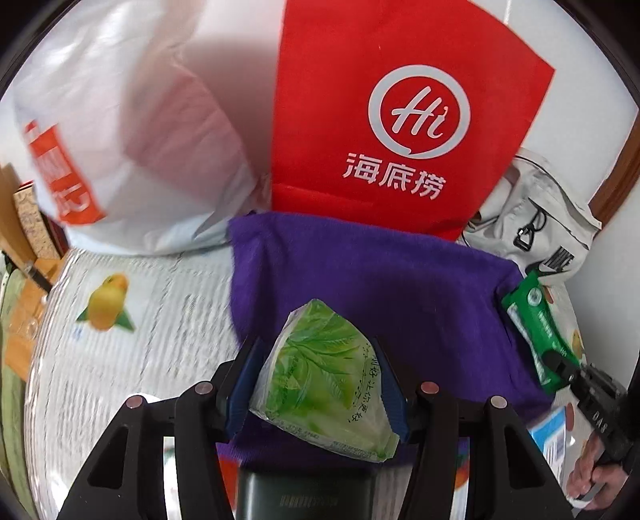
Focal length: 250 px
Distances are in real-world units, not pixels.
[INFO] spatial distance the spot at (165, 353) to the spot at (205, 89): 21.4 centimeters
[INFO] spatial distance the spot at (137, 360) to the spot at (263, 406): 16.4 centimeters
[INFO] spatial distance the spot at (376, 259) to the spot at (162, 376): 22.7 centimeters
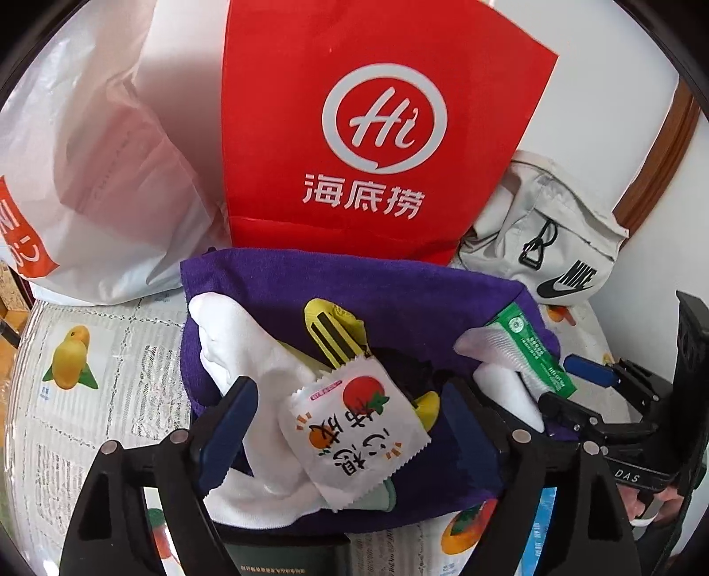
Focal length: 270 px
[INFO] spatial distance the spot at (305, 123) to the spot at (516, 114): 15.6 centimeters
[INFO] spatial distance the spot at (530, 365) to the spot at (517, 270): 11.3 centimeters
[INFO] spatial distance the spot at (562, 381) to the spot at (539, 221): 17.5 centimeters
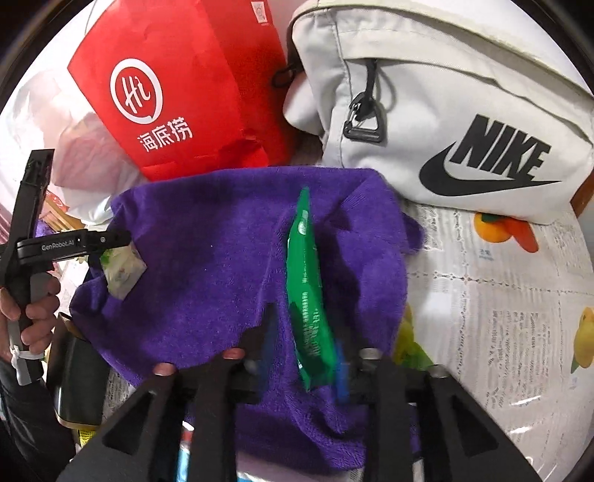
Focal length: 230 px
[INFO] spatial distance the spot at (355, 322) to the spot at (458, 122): 14.4 centimeters
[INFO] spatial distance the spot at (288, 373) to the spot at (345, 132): 17.4 centimeters
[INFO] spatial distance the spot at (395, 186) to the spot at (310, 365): 14.6 centimeters
